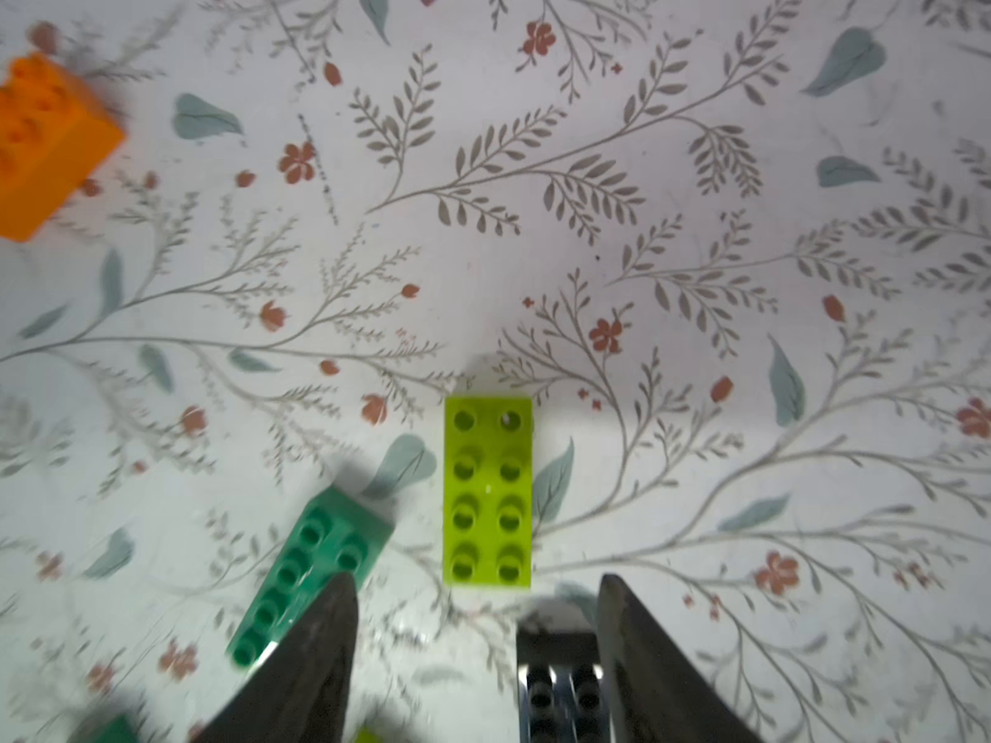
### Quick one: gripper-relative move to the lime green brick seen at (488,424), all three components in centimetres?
right by 0.3 / up by 0.3 / forward by 6.2

